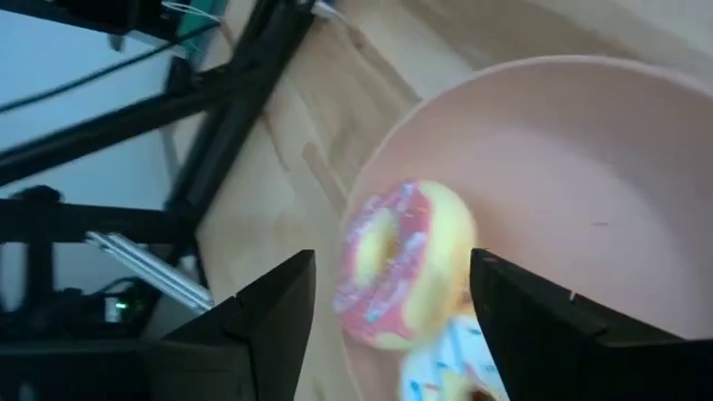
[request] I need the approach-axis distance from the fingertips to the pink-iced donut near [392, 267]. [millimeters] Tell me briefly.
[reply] 35 mm in the pointing direction.
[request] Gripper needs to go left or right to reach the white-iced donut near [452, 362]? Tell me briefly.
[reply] Right, that's it.
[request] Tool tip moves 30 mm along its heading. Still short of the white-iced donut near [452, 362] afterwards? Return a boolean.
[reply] False
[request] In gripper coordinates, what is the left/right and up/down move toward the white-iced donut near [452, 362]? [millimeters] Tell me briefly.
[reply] You'd move 27 mm right and 55 mm down.
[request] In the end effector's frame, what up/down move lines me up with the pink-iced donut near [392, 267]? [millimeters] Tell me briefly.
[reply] It's 23 mm down in the gripper's frame.
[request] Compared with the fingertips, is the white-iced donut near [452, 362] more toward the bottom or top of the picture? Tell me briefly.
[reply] The white-iced donut near [452, 362] is nearer the bottom of the picture than the fingertips.
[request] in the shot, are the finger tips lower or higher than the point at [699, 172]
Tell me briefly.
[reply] The finger tips are lower in the shot.
